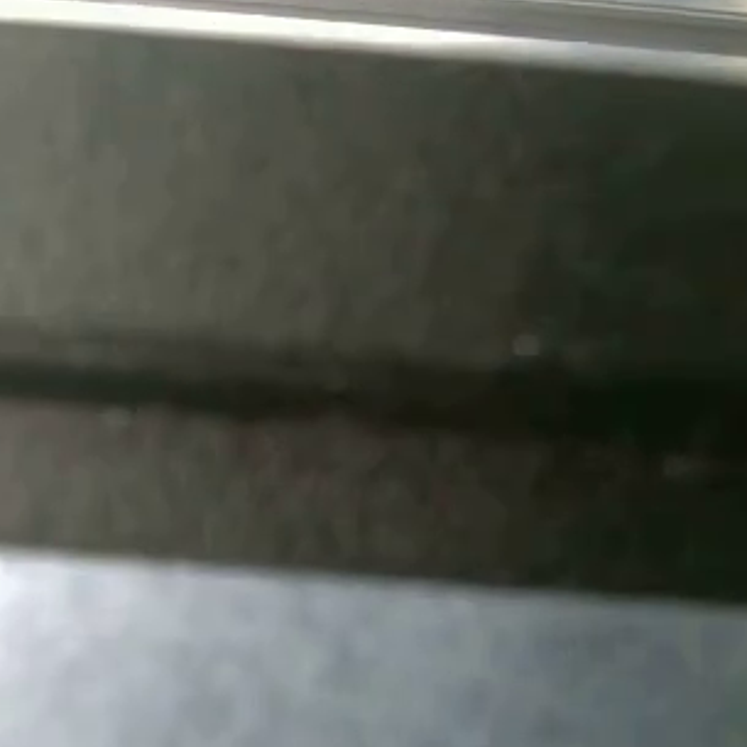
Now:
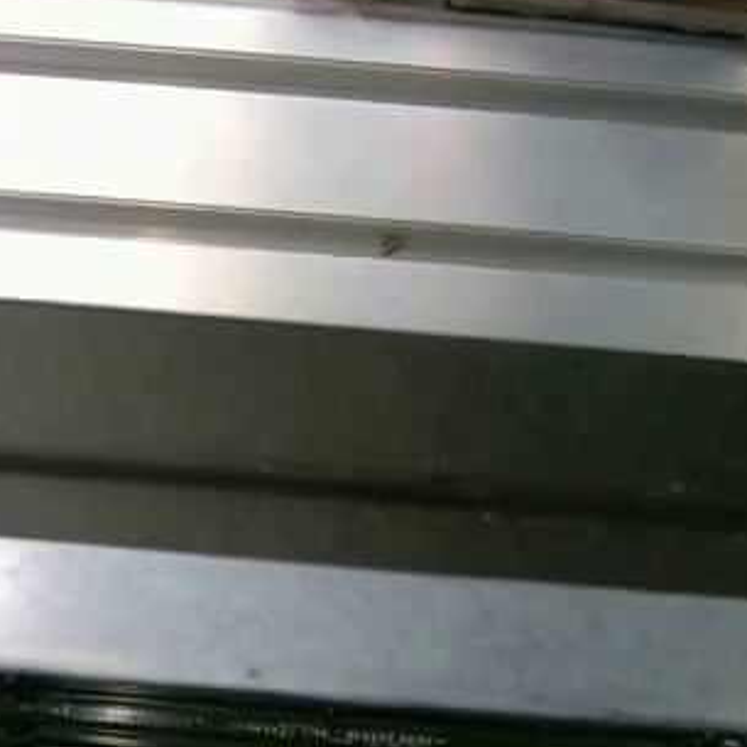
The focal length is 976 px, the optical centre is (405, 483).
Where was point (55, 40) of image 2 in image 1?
out of view
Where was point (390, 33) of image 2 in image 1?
out of view
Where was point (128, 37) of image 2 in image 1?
out of view
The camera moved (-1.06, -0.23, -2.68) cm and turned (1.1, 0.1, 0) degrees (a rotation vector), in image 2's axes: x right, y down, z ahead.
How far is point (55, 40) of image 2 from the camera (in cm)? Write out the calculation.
Match in image 1: out of view, so can't triangulate
Depth by eye ≈ 23.5 cm
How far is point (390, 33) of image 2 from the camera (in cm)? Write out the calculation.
Match in image 1: out of view, so can't triangulate
Depth by eye ≈ 23.7 cm
